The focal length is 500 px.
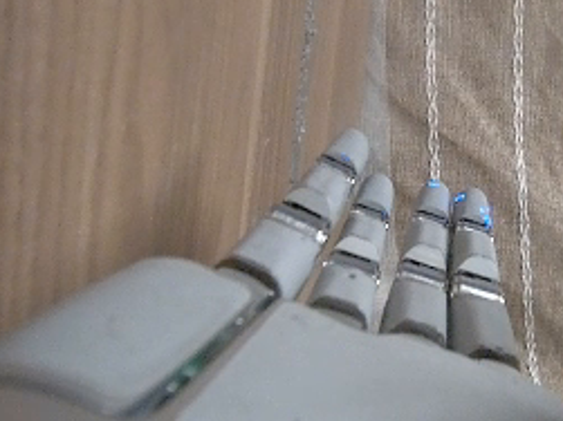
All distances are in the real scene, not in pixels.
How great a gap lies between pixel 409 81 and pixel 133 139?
1.510ft

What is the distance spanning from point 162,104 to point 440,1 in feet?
1.557

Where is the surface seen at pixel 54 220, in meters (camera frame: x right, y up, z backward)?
(-0.053, -0.002, -0.156)

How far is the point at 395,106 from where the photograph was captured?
0.591 metres

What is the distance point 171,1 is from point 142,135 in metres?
0.044

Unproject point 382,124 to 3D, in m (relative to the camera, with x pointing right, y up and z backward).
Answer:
(0.119, 0.096, -0.597)

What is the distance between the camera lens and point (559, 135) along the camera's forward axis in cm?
54.0

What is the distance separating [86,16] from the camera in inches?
6.18

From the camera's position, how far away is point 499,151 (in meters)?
0.560

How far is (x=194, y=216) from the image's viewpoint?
0.228 metres

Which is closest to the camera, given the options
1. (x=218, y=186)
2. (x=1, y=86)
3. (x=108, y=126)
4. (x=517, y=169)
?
(x=1, y=86)

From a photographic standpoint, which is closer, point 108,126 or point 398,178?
point 108,126

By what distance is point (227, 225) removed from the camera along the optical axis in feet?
0.863

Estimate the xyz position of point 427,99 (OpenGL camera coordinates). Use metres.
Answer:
(0.169, 0.123, -0.579)

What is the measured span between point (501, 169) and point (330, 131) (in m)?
0.240

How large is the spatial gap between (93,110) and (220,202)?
0.094 m

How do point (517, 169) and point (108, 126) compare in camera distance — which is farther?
point (517, 169)

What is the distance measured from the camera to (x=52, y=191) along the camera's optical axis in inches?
6.06

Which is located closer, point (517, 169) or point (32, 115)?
point (32, 115)

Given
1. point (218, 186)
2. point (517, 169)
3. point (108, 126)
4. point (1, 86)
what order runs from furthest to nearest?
1. point (517, 169)
2. point (218, 186)
3. point (108, 126)
4. point (1, 86)

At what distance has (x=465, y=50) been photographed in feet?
1.852

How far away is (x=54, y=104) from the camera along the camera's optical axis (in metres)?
0.151

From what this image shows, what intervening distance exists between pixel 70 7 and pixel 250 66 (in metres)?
0.119
